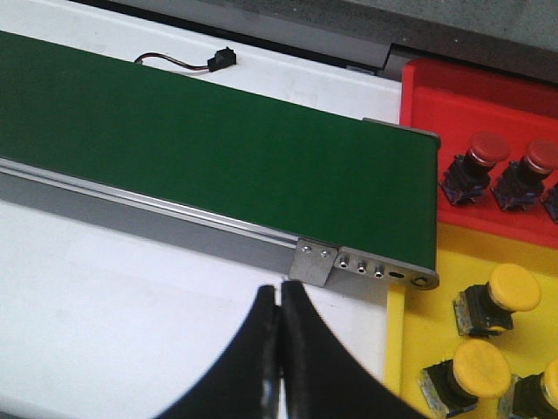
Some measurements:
Input: Is it wrong to say the yellow button @ [481, 368] isn't to the left of the long green conveyor belt @ [332, 181]?
Output: no
Input: Where, right or left, would the yellow button @ [481, 368] be in a left-right mirrored copy of the picture?
Output: left
Input: Where would you grab the yellow tray @ [423, 338], its left or right side, to pull it in toward the middle of the image?
Output: left
Input: Panning which way, right or left, would bring the yellow tray @ [423, 338] through the centre of the view before it exits?
Output: right
Input: Trimming the image from the bottom edge upward, which of the yellow button @ [481, 368] or the long green conveyor belt @ [332, 181] stays visible longer?
Output: the long green conveyor belt
